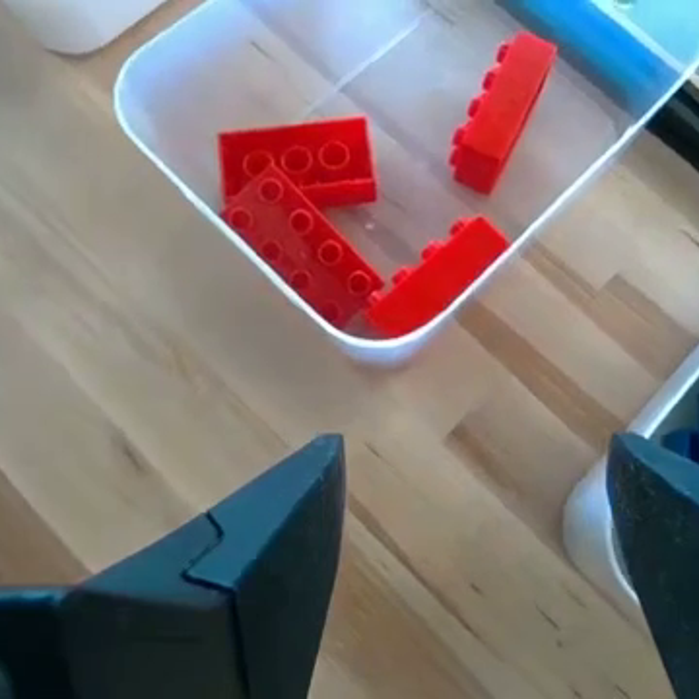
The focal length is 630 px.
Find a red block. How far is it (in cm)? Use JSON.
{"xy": [499, 109], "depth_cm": 27.2}
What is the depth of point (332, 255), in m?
0.250
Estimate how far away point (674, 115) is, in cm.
29.7
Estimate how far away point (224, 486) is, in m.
0.259
